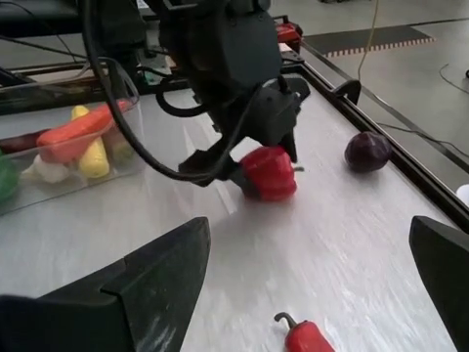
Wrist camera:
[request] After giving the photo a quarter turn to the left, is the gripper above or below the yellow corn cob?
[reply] above
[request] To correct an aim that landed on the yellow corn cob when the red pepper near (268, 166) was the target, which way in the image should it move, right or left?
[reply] right
